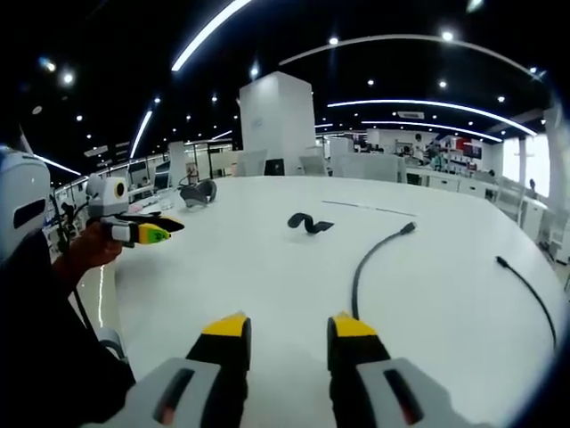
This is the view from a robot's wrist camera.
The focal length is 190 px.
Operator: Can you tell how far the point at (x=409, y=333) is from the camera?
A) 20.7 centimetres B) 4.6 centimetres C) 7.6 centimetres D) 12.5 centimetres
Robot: D
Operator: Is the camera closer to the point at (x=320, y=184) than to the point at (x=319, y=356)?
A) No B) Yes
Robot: A
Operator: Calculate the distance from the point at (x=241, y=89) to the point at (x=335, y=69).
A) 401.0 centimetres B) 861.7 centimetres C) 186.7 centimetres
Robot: C
